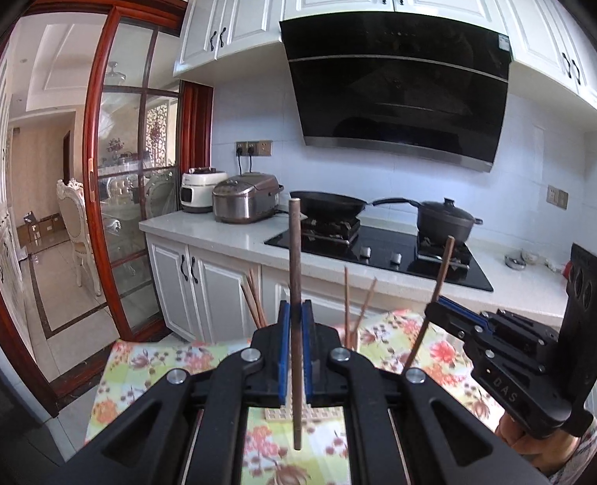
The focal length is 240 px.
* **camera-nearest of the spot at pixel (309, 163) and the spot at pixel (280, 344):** the spot at pixel (280, 344)
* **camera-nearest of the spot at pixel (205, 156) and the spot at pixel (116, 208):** the spot at pixel (116, 208)
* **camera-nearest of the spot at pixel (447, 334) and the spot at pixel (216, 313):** the spot at pixel (447, 334)
